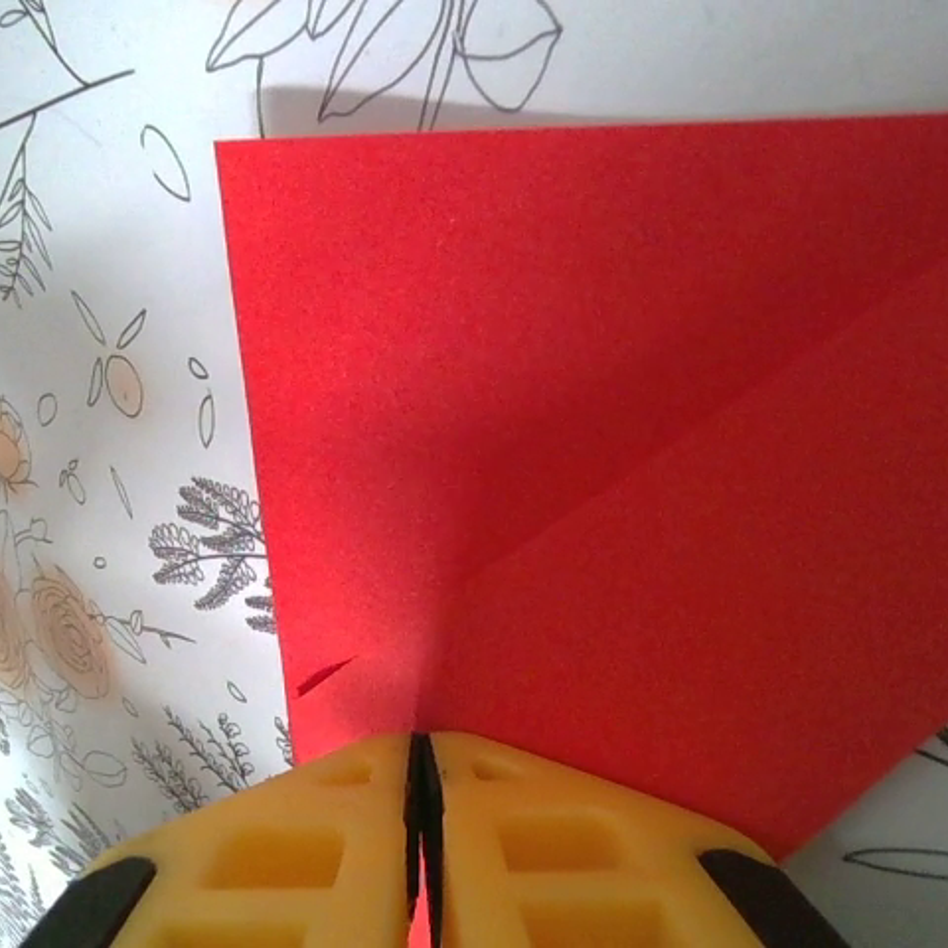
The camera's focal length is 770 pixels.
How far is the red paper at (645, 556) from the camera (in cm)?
6.9
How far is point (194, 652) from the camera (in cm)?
12.2
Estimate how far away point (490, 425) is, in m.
0.072
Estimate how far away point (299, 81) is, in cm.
7.6
